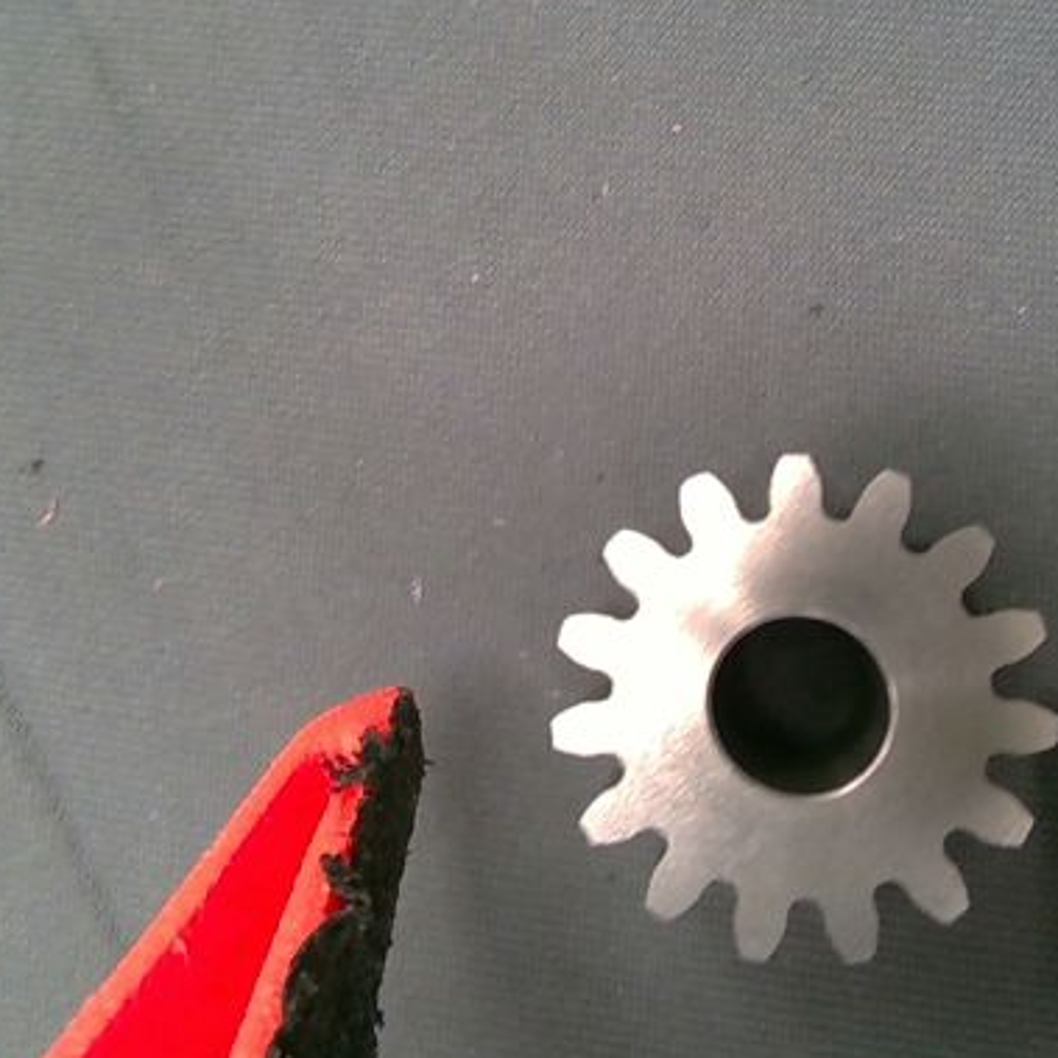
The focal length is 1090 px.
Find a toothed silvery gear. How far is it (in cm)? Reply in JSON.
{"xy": [819, 827], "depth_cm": 10.1}
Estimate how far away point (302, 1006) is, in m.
0.066
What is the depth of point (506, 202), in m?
0.120
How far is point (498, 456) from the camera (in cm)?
11.7
